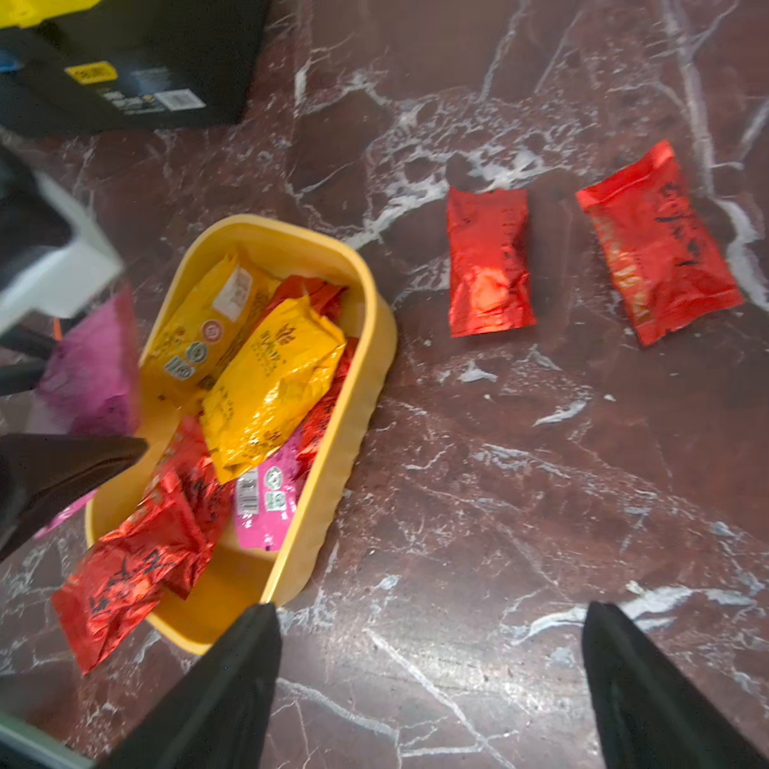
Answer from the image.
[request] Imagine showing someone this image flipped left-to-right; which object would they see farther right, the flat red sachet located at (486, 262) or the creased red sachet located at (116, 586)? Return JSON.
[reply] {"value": "the creased red sachet"}
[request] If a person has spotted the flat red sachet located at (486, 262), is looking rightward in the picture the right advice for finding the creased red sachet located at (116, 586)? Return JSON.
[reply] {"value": "no"}
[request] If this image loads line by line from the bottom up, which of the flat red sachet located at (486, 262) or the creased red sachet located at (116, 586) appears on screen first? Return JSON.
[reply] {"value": "the creased red sachet"}
